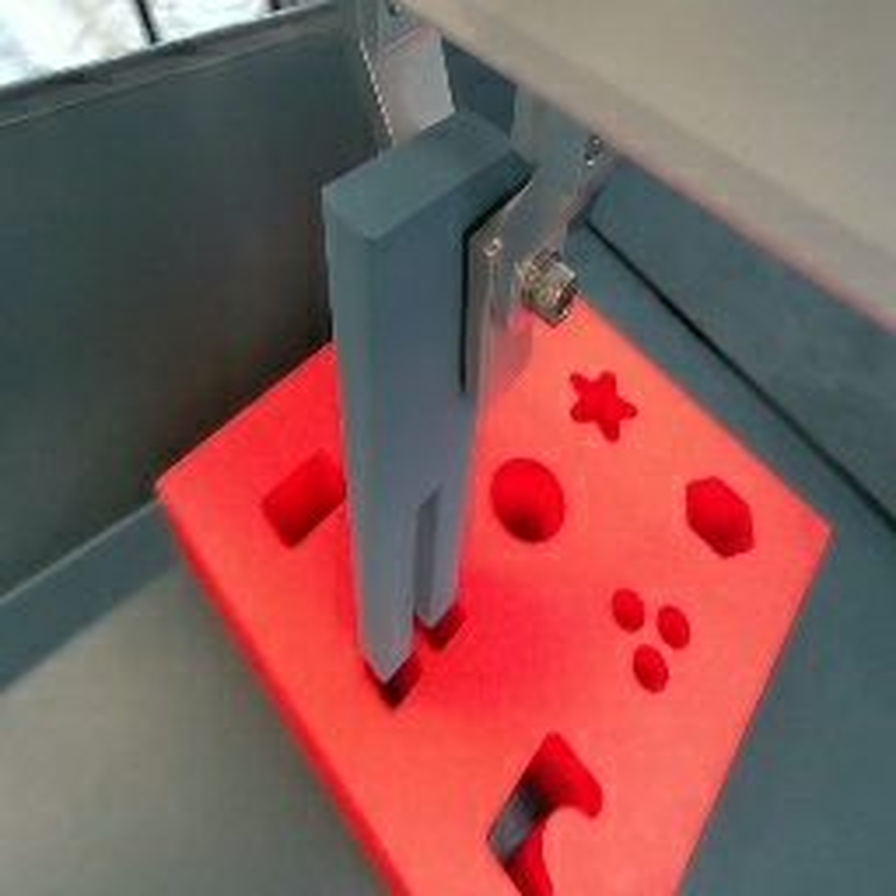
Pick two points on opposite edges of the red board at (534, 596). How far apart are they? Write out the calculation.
Physical size ≈ 24.1 cm
Opposite edges: (303, 740), (755, 460)
Size in pixels = √((755 - 303)² + (740 - 460)²) = 532 px
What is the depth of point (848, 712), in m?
0.28
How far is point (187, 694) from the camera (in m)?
0.25
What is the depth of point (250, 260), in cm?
27.5
